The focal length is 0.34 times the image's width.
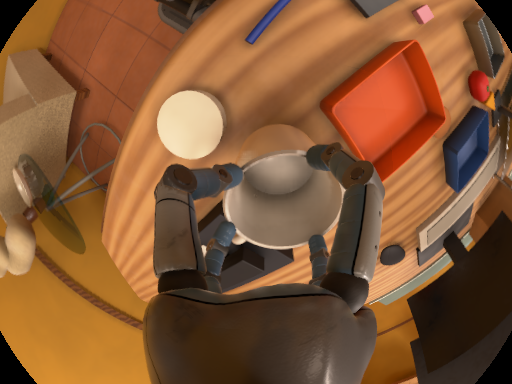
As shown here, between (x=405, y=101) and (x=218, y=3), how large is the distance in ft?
1.030

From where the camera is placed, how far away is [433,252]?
1.352 feet

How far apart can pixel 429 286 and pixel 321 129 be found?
26.46 inches

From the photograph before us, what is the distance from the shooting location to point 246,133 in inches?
9.06

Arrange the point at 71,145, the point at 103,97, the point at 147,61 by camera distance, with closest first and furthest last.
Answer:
the point at 147,61 < the point at 103,97 < the point at 71,145

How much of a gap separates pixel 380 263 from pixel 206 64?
659 mm

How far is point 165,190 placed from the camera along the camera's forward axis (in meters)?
0.059

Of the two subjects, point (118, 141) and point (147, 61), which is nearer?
point (147, 61)

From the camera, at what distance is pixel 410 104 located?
179 mm

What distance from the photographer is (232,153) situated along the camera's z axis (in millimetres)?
247

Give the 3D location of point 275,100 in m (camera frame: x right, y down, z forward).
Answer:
(0.025, -0.118, 0.204)

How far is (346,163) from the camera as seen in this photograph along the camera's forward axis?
68 millimetres

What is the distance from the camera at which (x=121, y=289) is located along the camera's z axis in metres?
0.890

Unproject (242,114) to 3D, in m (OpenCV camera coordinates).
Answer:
(-0.018, -0.102, 0.215)

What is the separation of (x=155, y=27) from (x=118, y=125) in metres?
0.691

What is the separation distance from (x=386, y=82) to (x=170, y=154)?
1.136ft

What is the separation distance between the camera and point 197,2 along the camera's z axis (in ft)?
0.874

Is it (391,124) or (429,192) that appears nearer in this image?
(391,124)

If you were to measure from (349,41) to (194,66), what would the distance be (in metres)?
0.208

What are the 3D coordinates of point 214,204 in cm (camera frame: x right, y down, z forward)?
(-7.3, 2.2, 30.1)

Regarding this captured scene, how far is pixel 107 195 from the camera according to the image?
0.329 meters

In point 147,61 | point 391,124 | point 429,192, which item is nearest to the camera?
point 391,124
